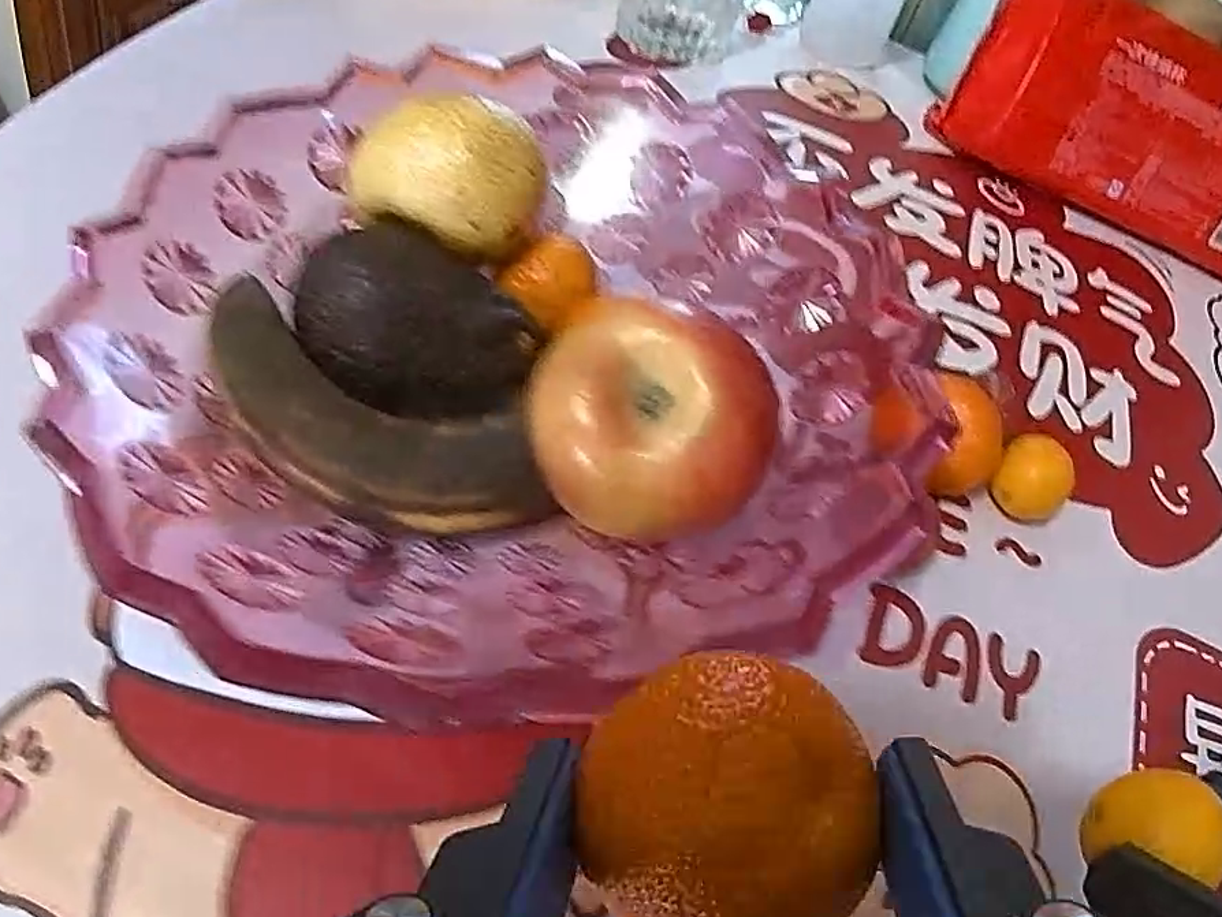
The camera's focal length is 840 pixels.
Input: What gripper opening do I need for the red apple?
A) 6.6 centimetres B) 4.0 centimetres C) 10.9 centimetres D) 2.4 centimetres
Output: A
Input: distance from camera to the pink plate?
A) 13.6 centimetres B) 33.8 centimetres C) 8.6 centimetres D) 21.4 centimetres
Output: D
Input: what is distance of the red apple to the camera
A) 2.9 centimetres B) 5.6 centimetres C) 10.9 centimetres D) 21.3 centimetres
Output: D
